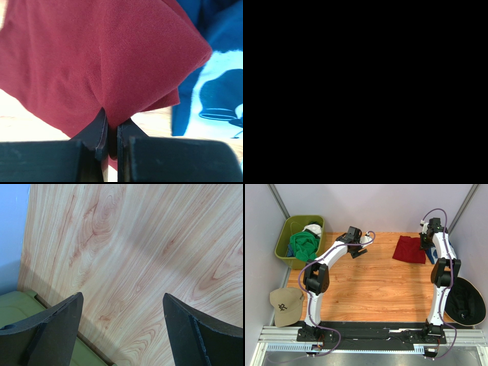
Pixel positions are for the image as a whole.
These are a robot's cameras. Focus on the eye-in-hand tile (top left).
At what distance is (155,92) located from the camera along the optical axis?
0.369ft

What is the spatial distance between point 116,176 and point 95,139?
0.25m

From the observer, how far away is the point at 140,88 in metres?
0.11

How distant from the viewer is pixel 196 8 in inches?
6.93

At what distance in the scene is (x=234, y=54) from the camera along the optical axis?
0.18 metres

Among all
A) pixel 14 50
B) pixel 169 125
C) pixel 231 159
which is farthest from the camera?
pixel 169 125

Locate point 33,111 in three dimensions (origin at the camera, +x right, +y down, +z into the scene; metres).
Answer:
(-0.133, 0.031, 0.241)

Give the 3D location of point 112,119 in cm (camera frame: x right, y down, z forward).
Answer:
(-0.6, 1.9, 11.0)

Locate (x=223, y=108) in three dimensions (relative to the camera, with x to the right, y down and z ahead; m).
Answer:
(0.133, 0.023, 0.222)

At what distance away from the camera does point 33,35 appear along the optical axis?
20.0 centimetres

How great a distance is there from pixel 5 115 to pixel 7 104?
0.02 metres

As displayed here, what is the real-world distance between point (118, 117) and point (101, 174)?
4.6 cm

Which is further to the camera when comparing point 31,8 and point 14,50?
point 14,50

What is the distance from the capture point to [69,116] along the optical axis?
221mm

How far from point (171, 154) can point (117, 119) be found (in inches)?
2.88

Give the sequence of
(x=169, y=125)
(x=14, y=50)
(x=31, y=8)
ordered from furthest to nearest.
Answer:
(x=169, y=125) → (x=14, y=50) → (x=31, y=8)

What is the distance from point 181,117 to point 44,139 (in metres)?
0.22

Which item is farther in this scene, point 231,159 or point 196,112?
point 196,112

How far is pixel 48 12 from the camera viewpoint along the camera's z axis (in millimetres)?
187

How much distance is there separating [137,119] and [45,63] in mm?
153

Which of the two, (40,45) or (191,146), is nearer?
(191,146)

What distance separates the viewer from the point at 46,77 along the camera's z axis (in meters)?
0.21

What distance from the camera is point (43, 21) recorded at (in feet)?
0.64
